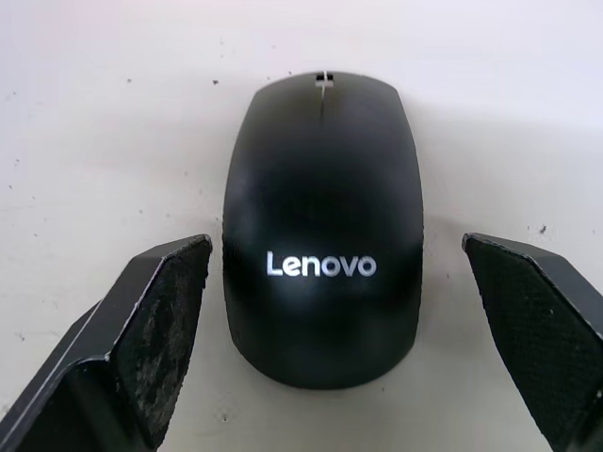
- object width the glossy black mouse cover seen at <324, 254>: 5.4 cm
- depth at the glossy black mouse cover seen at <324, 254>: 8.8 cm
